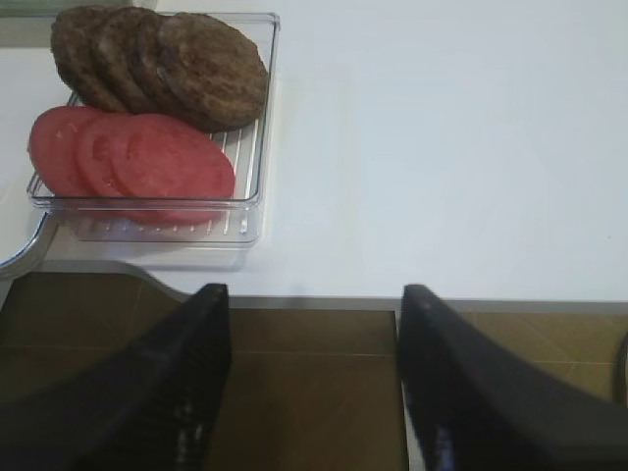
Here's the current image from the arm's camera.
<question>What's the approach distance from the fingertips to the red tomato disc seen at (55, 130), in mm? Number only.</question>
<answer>192</answer>
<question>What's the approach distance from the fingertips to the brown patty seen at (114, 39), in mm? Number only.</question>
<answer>255</answer>
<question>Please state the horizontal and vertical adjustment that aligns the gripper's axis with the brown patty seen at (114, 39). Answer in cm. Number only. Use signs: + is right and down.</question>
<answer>[-14, -7]</answer>
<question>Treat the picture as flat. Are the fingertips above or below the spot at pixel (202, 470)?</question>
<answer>above</answer>
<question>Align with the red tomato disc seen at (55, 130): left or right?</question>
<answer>left</answer>
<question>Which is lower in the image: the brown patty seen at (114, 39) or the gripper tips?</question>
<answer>the gripper tips</answer>
